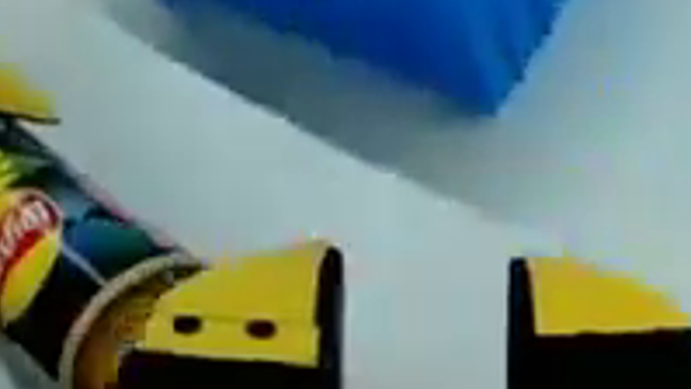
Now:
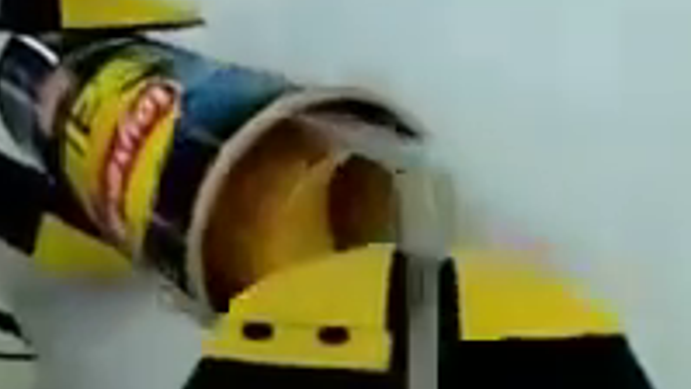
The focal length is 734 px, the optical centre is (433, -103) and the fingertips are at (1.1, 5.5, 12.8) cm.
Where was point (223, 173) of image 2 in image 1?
[101, 306]
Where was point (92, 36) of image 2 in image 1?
out of view
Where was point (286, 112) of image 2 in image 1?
[155, 270]
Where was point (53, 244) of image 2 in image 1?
out of view
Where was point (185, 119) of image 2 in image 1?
[68, 244]
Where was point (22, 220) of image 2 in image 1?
out of view
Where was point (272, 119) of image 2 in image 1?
[144, 273]
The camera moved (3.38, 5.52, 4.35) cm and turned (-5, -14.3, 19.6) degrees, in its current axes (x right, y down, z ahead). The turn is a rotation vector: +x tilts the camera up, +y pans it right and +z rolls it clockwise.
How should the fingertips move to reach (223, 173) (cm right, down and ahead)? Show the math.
Match in image 1: (101, 306)
Lens distortion: too large to triangulate
Depth ≈ 13.2 cm
Right of the camera ≈ -4.1 cm
Down from the camera ≈ 5.4 cm
From the fingertips = (right, down, depth) - fingertips = (-4.1, 5.4, 13.2) - (1.1, 5.5, 12.8) = (-5.2, -0.1, 0.4) cm
Between the fingers? no
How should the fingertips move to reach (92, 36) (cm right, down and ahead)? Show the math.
Match in image 1: out of view, so can't triangulate
Depth ≈ 22.6 cm
Right of the camera ≈ -11.5 cm
Down from the camera ≈ 4.7 cm
From the fingertips = (right, down, depth) - fingertips = (-11.5, 4.7, 22.6) - (1.1, 5.5, 12.8) = (-12.6, -0.8, 9.8) cm
Between the fingers? no
